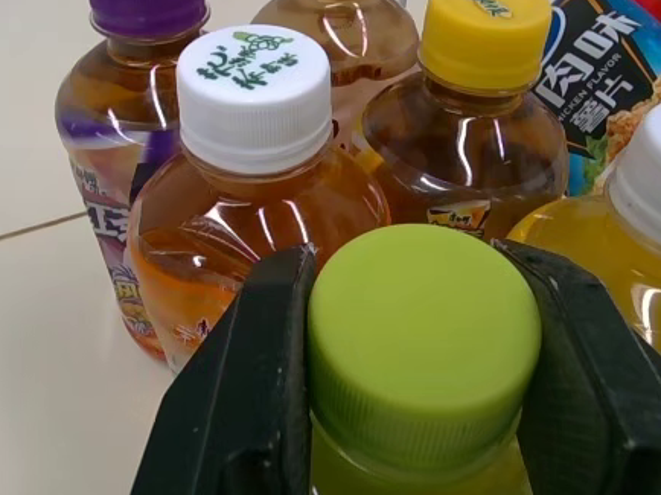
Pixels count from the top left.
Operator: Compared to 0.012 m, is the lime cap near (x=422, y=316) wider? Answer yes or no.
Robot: yes
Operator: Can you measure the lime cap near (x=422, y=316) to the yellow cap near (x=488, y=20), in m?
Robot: 0.080
